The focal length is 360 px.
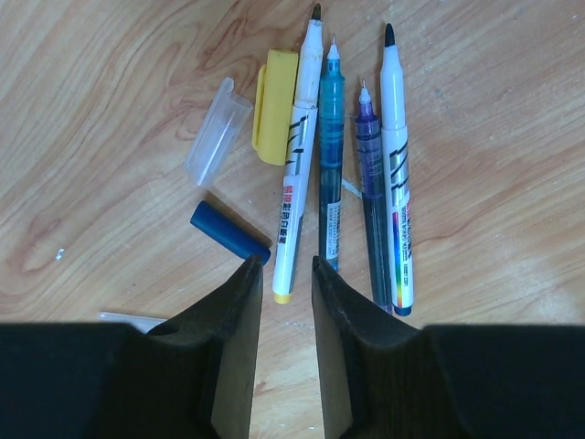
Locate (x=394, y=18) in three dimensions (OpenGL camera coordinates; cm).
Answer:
(3.7, 7.0, -12.4)

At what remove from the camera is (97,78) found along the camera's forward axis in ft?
0.457

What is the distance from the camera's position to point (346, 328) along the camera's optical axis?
0.076 m

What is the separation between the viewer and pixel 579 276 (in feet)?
0.580

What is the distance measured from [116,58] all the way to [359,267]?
14.1 cm

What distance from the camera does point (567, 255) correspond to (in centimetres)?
17.1

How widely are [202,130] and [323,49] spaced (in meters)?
0.055

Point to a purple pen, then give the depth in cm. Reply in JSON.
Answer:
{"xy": [370, 192], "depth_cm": 15.0}

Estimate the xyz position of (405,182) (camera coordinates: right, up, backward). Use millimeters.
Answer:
(47, 14, -145)

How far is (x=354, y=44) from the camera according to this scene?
12.8 cm

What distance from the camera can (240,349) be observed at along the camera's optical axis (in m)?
0.082

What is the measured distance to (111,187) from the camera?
164 millimetres

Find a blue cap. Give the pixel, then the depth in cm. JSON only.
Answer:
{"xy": [229, 231], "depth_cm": 16.3}

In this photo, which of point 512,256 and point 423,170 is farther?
point 512,256

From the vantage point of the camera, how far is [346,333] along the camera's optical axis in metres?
0.073

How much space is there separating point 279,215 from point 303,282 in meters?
0.042

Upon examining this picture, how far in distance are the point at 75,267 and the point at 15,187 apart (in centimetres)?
5.0

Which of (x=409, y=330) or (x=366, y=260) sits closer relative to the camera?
(x=409, y=330)

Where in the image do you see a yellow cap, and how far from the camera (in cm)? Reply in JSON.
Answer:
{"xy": [275, 104], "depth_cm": 13.4}

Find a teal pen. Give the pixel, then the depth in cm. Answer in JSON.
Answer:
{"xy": [329, 175], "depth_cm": 14.7}

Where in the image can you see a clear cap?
(218, 131)

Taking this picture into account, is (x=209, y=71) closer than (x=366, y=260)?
Yes
